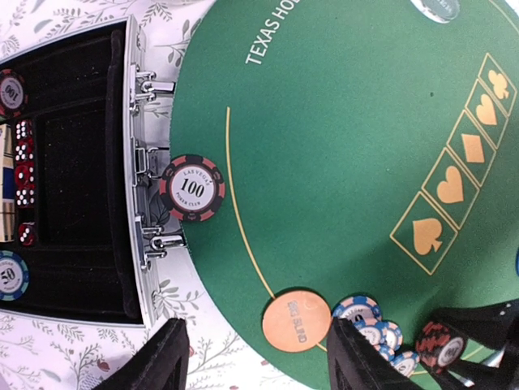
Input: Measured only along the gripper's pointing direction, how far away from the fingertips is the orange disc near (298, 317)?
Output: 60 millimetres or so.
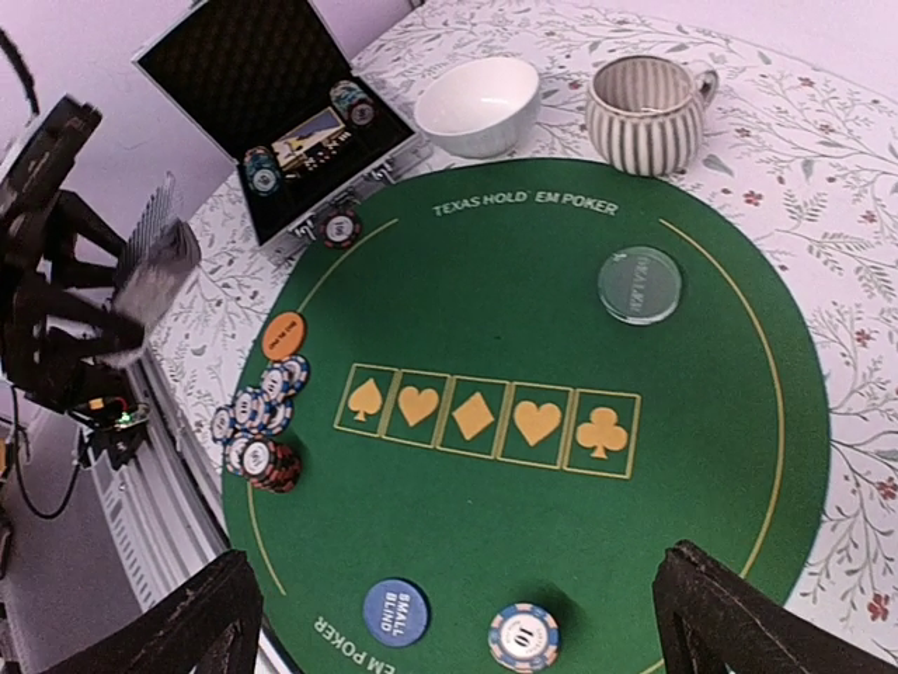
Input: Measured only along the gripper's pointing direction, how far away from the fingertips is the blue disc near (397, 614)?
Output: 113 millimetres or so.
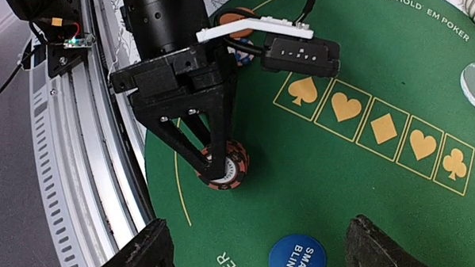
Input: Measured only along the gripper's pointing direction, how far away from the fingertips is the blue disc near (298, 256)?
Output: 58 millimetres or so.
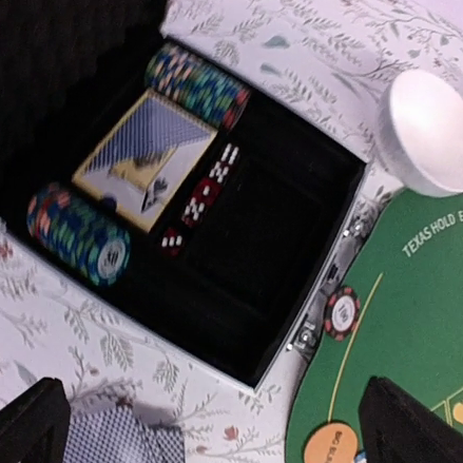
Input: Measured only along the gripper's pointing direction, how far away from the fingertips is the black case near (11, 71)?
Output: 106 millimetres or so.
